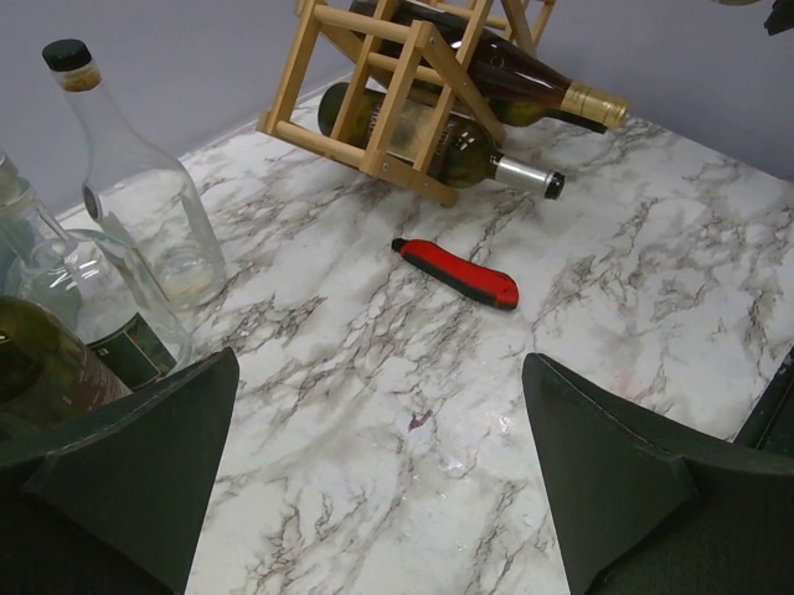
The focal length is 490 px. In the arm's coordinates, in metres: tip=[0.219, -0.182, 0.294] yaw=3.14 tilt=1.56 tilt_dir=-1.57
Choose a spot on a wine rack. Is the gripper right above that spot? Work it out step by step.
Wine rack: at (320, 19)
Spot straight below the gripper: (399, 562)
Gap right in the image ~ -0.064 m
Gap up in the image ~ 0.377 m
Image right, in the arm's axes = (cos(yaw), sin(yaw)) = (cos(3.14), sin(3.14)) = (-1.000, 0.002)
Image up, in the arm's axes = (-sin(yaw), cos(yaw)) = (-0.002, -1.000)
Move = gap right * image right + gap up * image up = -0.064 * (-1.000, 0.002) + 0.377 * (-0.002, -1.000) = (0.063, -0.377) m
Goal = tip + move = (0.219, -0.182) + (0.063, -0.377) = (0.282, -0.559) m
Length of the move = sqrt(0.063**2 + (-0.377)**2) = 0.382 m
Lined up (within 0.02 m)? 0.382 >= 0.02, so no
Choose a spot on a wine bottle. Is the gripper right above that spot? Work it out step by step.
Wine bottle: at (467, 160)
Spot straight below the gripper: (399, 562)
Gap right in the image ~ 0.074 m
Gap up in the image ~ 0.365 m
Image right, in the arm's axes = (cos(yaw), sin(yaw)) = (cos(3.14), sin(3.14)) = (-1.000, 0.002)
Image up, in the arm's axes = (-sin(yaw), cos(yaw)) = (-0.002, -1.000)
Move = gap right * image right + gap up * image up = 0.074 * (-1.000, 0.002) + 0.365 * (-0.002, -1.000) = (-0.075, -0.365) m
Goal = tip + move = (0.219, -0.182) + (-0.075, -0.365) = (0.144, -0.547) m
Length of the move = sqrt((-0.075)**2 + (-0.365)**2) = 0.373 m
Lined up (within 0.02 m)? 0.373 >= 0.02, so no
